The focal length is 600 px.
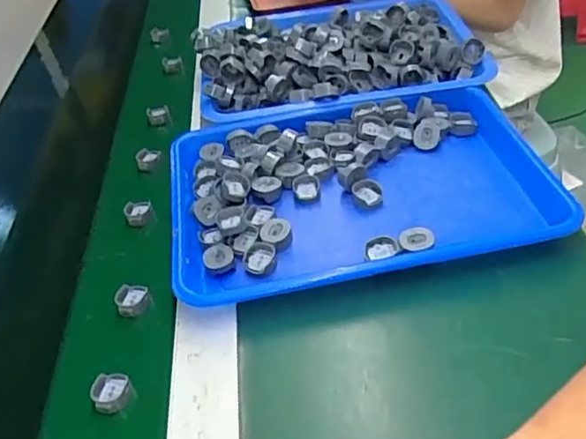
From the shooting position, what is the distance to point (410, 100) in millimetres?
637

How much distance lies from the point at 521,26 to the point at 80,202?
1001mm

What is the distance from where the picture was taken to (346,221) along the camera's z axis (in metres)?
0.539

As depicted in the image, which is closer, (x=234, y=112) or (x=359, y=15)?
(x=234, y=112)

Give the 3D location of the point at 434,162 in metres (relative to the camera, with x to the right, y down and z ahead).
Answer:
(0.136, -0.055, 0.578)

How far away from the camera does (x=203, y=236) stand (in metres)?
0.531

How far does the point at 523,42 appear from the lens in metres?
0.926

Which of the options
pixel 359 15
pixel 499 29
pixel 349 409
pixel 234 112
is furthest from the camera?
pixel 499 29

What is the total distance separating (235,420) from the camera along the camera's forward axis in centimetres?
41.1

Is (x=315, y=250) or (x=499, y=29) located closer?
(x=315, y=250)

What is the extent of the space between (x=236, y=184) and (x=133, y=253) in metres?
0.118

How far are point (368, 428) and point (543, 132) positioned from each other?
2.589 ft

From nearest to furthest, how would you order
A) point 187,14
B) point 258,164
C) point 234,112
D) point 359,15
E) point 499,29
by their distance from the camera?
point 258,164, point 234,112, point 359,15, point 499,29, point 187,14

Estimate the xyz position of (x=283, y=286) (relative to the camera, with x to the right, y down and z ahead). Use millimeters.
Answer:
(-7, 51, 460)

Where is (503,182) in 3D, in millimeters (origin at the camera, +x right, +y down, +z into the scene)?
(194, -35, 554)

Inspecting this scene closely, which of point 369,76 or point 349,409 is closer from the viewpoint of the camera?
point 349,409

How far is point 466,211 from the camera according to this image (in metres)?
0.528

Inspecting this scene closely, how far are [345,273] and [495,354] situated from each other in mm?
121

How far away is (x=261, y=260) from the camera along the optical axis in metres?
0.499

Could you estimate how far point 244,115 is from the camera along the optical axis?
64.2 centimetres

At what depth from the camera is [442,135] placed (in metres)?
0.610

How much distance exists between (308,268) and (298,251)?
22 mm

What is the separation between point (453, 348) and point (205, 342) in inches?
7.28
